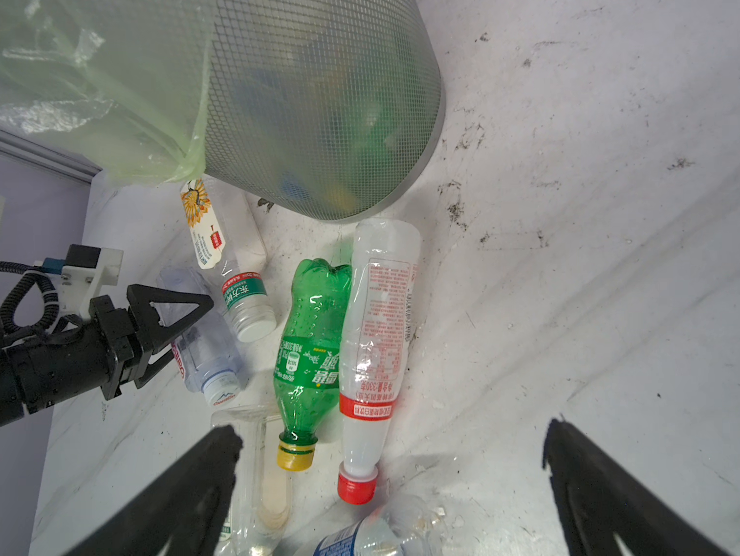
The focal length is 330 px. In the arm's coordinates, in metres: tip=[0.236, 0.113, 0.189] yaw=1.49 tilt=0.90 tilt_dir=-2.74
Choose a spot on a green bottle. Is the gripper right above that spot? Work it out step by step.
Green bottle: at (307, 361)
Spot straight below the gripper: (510, 397)
Offset right in the picture: about -0.145 m
Offset up in the picture: about 0.022 m
Picture right, in the arm's axes = (cos(yaw), sin(yaw)) = (cos(1.49), sin(1.49)) = (0.081, 0.997)
Picture up, in the arm's axes = (-sin(yaw), cos(yaw)) = (-0.997, 0.081)
Move = offset right * picture right + offset up * picture up = -0.145 * (0.081, 0.997) + 0.022 * (-0.997, 0.081) = (-0.034, -0.143) m
New position = tip + move = (0.236, 0.113) + (-0.034, -0.143) = (0.202, -0.030) m
Distance to move = sqrt((-0.034)^2 + (-0.143)^2) = 0.147 m
Lined up (within 0.02 m)? 0.147 >= 0.02, so no
